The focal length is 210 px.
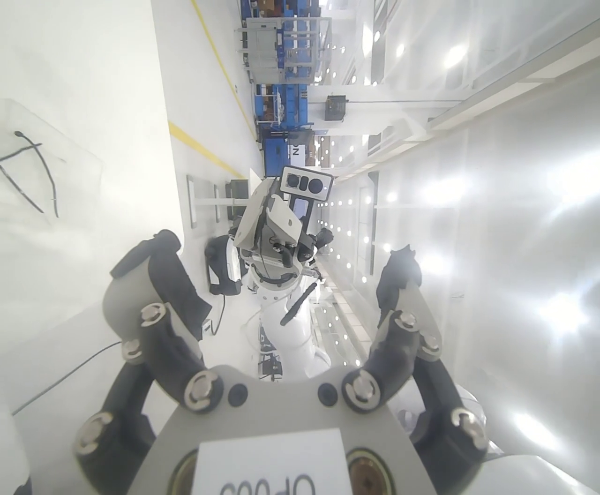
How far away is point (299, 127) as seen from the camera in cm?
561.5

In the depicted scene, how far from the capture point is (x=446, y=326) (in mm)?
4434

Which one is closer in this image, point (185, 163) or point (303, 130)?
point (185, 163)

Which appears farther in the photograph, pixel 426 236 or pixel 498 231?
pixel 426 236

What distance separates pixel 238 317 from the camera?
3543mm

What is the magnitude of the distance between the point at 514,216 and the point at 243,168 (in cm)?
474.7

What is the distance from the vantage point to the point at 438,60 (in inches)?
173.96

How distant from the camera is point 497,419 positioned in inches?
141.89

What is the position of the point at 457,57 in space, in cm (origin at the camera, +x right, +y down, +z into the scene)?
(334.0, -372.2, 413.3)

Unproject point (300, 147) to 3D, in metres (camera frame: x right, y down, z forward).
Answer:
(0.346, -2.899, 6.168)

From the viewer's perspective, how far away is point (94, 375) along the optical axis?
101.7 centimetres

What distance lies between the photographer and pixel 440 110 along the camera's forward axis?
476.7cm

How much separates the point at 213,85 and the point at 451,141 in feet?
15.845

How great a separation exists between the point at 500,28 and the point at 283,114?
163.74 inches

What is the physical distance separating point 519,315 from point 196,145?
527.8 cm

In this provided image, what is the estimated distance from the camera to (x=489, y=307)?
3.729 metres

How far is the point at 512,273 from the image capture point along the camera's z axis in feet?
11.305

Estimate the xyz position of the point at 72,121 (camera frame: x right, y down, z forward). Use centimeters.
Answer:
(-27.9, -16.2, 27.1)

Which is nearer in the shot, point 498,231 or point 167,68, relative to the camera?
point 167,68

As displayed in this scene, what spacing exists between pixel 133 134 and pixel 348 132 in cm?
644.9

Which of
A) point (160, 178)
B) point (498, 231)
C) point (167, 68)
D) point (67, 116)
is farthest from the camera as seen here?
point (498, 231)

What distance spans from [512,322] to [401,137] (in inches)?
170.40

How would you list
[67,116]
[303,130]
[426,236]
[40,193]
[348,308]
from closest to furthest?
[40,193] < [67,116] < [426,236] < [303,130] < [348,308]
